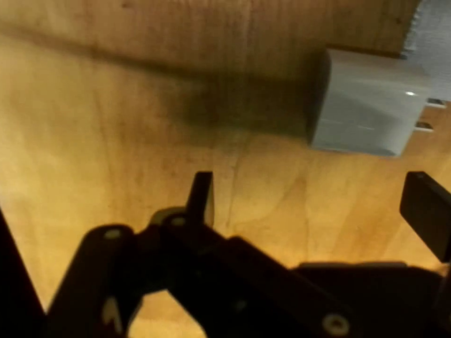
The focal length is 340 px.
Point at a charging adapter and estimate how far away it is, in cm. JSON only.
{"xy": [367, 106], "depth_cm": 14.9}
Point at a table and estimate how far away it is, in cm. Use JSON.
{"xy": [66, 155], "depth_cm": 20.3}
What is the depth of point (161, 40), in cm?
16.2
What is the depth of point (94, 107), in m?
0.184
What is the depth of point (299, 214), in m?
0.228
